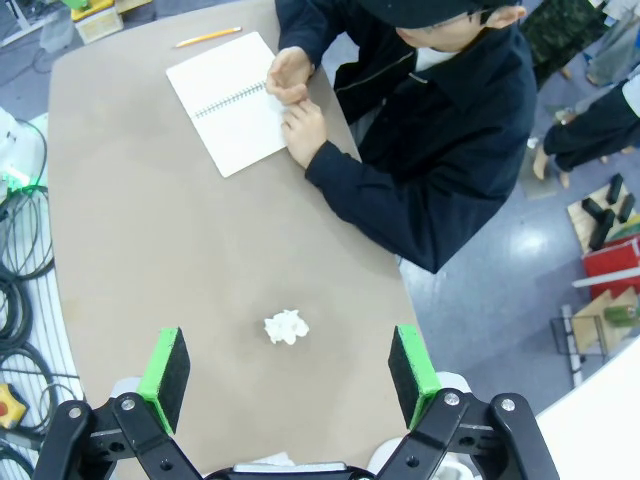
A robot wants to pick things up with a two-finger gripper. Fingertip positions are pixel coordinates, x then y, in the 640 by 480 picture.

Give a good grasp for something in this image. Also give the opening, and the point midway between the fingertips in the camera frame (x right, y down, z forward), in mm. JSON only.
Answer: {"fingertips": [[277, 350], [296, 303]], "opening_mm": 83, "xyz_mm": [-53, 125, 573]}

